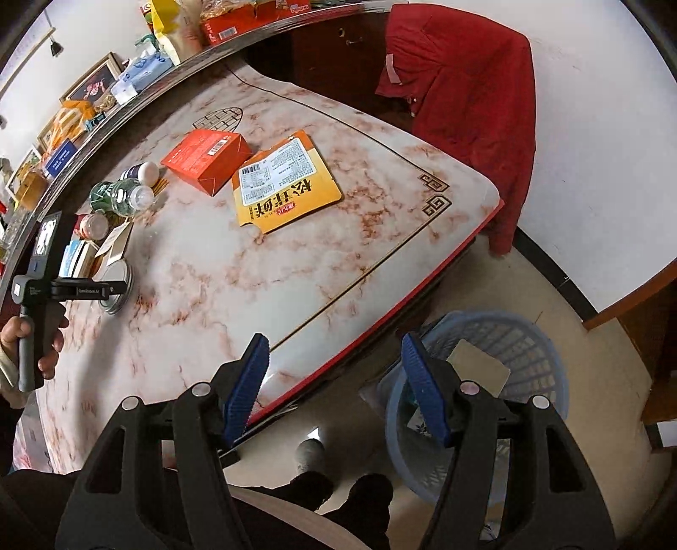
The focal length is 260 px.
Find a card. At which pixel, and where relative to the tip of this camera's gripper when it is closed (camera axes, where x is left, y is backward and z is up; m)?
[478,368], offset (-0.193, -0.169, -0.094)

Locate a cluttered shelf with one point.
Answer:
(127, 81)

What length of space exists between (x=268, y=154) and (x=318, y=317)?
0.25m

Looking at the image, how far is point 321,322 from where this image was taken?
221 millimetres

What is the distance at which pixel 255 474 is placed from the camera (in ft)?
2.51

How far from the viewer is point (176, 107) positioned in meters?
0.52

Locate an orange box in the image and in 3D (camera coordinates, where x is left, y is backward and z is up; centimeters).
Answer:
(207,159), at (17.3, -29.7, 15.3)

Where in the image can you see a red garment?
(466, 106)

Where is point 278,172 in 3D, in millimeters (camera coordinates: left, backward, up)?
(74, -309, 127)

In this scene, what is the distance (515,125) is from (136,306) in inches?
33.09

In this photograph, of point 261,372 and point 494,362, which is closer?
point 261,372

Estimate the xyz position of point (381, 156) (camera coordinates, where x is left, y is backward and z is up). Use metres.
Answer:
(-0.056, -0.295, 0.142)

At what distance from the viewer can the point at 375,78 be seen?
2.494 ft

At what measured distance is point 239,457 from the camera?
807 millimetres

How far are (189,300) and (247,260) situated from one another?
0.08m

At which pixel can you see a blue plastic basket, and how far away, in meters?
[529, 339], 0.275 meters

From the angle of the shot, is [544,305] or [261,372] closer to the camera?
[261,372]

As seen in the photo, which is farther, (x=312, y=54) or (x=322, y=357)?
(x=312, y=54)

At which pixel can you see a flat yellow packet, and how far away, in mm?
(284, 186), 293 mm

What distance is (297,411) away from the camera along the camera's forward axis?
87.5 cm

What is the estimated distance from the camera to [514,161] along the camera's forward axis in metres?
0.53

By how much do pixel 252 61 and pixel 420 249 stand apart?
806 mm

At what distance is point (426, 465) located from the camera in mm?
249
